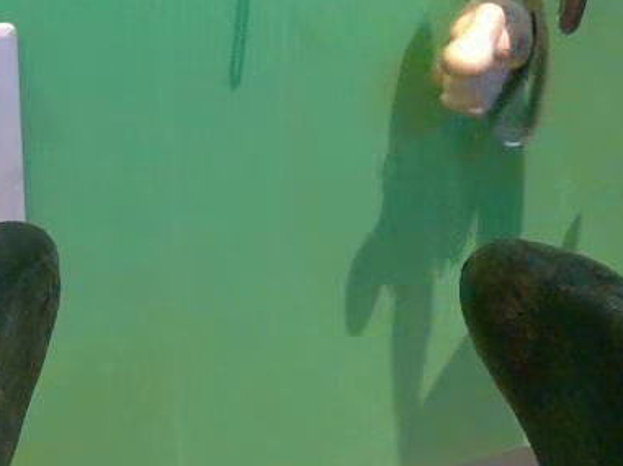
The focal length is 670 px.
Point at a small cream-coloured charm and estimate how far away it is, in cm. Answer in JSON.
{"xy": [493, 33], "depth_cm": 21.6}
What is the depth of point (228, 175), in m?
0.252
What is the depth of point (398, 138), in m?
0.264
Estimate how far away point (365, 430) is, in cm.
36.3
